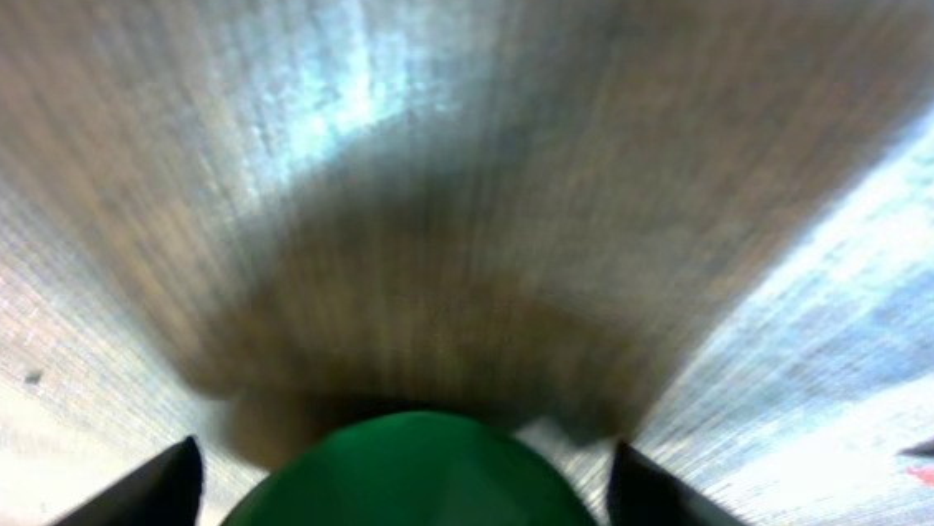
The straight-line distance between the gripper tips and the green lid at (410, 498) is 3.3 cm.
